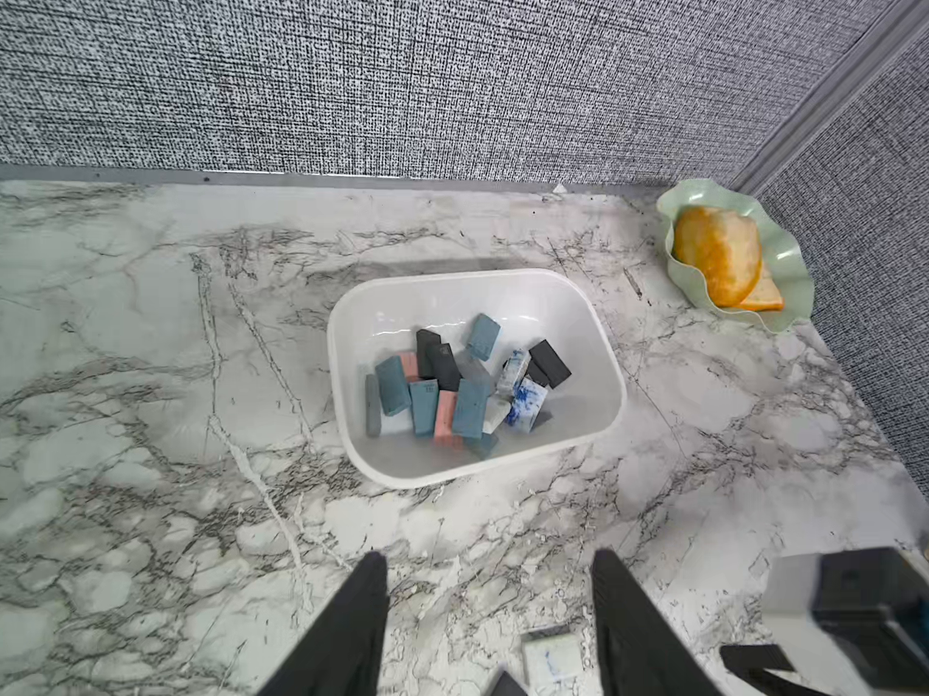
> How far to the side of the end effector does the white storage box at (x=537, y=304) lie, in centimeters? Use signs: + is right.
+5.7
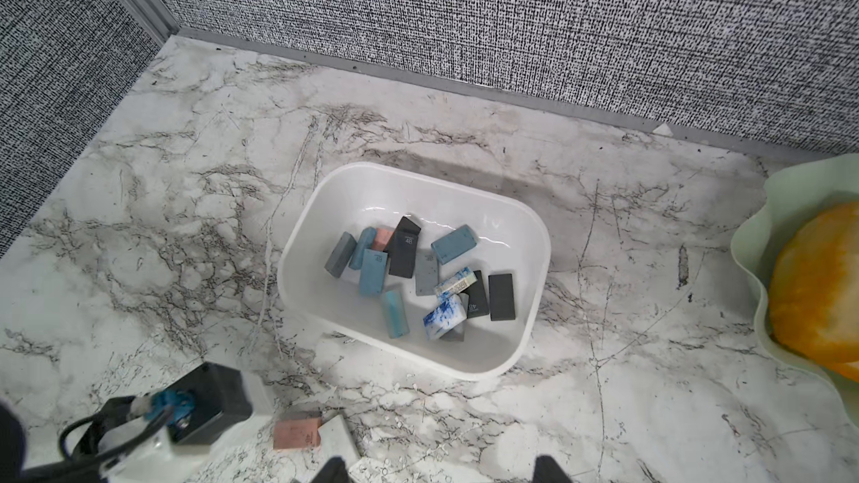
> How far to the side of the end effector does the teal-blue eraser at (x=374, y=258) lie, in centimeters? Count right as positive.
-7.6
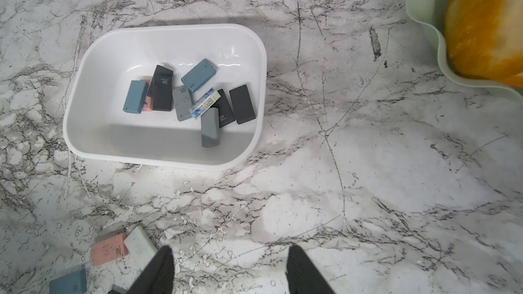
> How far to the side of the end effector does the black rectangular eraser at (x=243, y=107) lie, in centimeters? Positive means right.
+1.3
